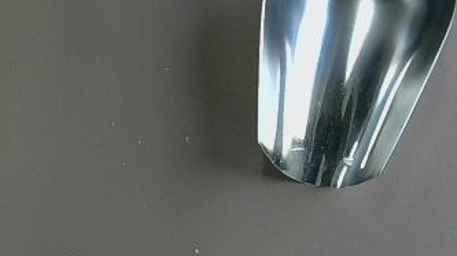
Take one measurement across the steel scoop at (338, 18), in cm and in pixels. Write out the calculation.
True size ~ 9.4 cm
Edge pixels: (262, 10), (448, 30)
Size in the image = sqrt((448 - 262)**2 + (30 - 10)**2) = 187 px
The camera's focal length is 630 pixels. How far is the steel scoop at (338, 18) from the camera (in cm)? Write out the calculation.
Depth = focal length * true size / size in the image = 630 * 9.4 / 187 = 31.7 cm
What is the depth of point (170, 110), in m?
0.357
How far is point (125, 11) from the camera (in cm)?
36.4
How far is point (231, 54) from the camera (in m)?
0.359
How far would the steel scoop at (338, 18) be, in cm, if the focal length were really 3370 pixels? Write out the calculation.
Depth = focal length * true size / size in the image = 3370 * 9.4 / 187 = 169.4 cm
